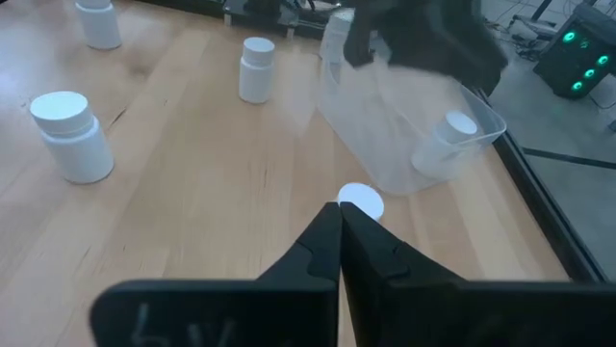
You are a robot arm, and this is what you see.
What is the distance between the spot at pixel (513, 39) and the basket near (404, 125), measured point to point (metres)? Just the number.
3.850

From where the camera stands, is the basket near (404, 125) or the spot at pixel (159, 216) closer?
spot at pixel (159, 216)

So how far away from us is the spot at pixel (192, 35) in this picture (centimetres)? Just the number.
46.9

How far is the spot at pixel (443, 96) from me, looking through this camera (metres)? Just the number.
0.424

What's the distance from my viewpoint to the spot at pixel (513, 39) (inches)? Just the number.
131.3

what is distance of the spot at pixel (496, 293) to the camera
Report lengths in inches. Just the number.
1.4

